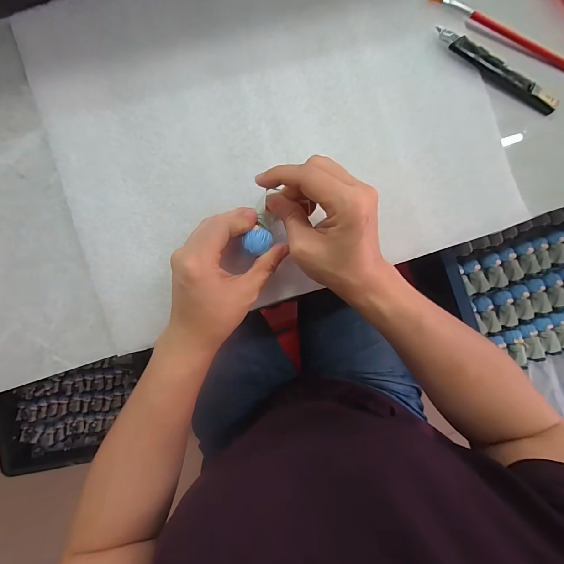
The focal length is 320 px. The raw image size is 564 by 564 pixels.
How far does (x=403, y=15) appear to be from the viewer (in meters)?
0.303

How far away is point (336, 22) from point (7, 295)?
0.390m

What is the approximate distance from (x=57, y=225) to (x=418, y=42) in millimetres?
376

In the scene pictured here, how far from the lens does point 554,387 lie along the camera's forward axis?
0.552 metres

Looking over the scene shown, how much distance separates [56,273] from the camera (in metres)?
0.273

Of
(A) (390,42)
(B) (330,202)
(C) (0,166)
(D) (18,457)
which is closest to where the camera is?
(B) (330,202)

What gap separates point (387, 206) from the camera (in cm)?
30.5

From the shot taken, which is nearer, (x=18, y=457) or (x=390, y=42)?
(x=390, y=42)

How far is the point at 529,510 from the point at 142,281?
0.316 metres

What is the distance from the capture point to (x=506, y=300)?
1.721ft

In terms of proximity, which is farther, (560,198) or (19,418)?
(19,418)

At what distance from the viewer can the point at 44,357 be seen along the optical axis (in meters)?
0.275

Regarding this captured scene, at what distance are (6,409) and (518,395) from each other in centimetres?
121.6

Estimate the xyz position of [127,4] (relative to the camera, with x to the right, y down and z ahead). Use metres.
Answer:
(-0.139, -0.249, 0.278)

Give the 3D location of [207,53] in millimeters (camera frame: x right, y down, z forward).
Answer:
(-69, -211, 289)

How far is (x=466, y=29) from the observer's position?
0.311 meters

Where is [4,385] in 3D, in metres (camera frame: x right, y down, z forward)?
(-0.242, 0.091, 0.270)

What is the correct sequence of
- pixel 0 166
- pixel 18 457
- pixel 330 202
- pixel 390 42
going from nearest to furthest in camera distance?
pixel 330 202 < pixel 0 166 < pixel 390 42 < pixel 18 457

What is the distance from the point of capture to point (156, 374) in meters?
0.252

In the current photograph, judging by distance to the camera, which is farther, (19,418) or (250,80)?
(19,418)

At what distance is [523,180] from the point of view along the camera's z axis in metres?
0.318

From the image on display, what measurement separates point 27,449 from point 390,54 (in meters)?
1.278

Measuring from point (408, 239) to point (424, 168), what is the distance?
73 mm
